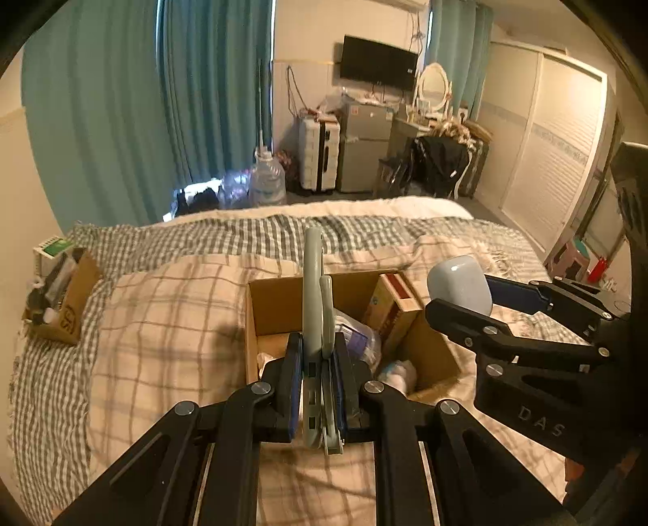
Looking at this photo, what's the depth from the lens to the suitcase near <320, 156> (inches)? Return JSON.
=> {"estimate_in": 69.6}
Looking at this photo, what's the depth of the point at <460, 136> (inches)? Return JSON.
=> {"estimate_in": 45.0}
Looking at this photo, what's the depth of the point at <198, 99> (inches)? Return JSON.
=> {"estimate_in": 60.4}
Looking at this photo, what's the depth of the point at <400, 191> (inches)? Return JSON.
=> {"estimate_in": 54.3}
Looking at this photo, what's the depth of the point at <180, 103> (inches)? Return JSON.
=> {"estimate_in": 58.7}
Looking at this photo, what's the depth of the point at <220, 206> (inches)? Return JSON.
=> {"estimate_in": 70.4}
